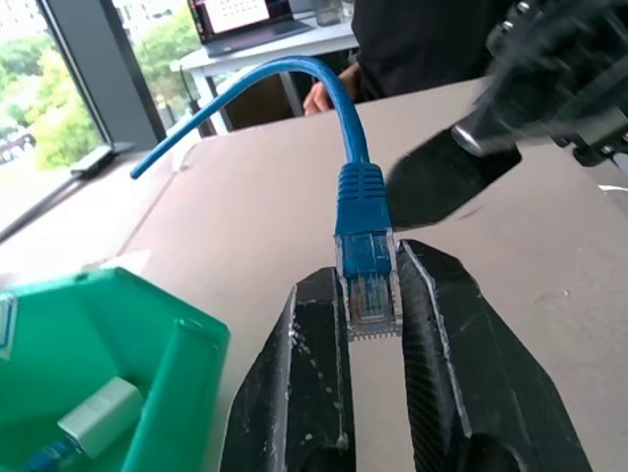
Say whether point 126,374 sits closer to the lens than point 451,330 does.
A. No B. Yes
A
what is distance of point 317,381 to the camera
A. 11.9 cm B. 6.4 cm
B
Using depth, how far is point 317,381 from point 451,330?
1.9 cm.
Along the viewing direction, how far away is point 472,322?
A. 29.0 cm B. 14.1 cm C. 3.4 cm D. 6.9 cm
D
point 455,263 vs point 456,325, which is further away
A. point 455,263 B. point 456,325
A
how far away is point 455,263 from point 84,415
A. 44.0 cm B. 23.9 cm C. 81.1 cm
B
